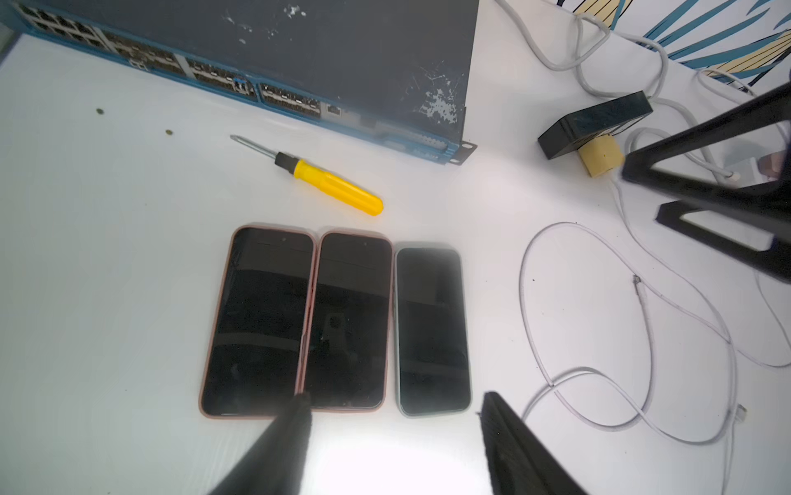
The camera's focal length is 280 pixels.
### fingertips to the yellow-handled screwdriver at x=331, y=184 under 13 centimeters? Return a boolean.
False

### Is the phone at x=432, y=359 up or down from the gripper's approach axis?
Down

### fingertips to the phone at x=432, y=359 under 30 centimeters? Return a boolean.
True

